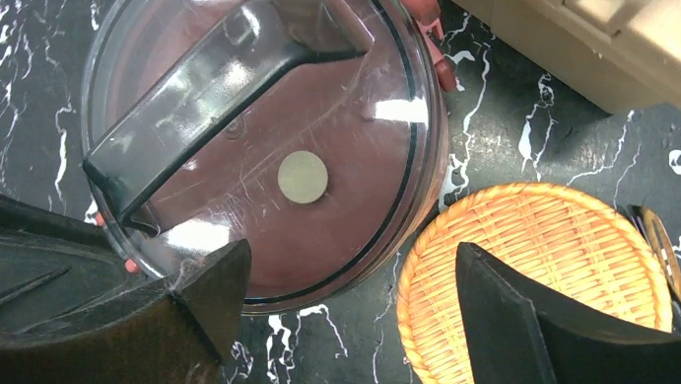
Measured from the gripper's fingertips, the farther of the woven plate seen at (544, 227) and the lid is the woven plate.
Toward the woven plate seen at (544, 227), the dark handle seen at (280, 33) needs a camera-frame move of 0.14 metres right, 0.07 metres down and 0.17 metres forward.
